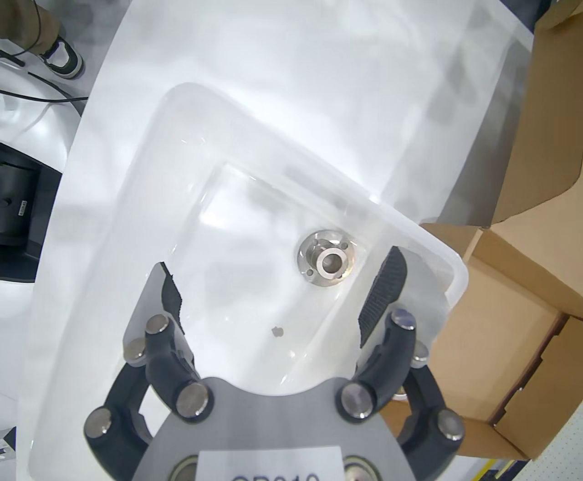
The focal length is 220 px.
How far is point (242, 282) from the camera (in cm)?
22.6
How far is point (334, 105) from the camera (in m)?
0.200
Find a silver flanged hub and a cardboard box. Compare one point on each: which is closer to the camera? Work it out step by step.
Silver flanged hub: pixel (326, 253), depth ~ 22.4 cm
Cardboard box: pixel (507, 361), depth ~ 28.6 cm
Depths: 22.4 < 28.6
Closer to the camera: silver flanged hub
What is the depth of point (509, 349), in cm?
28.1
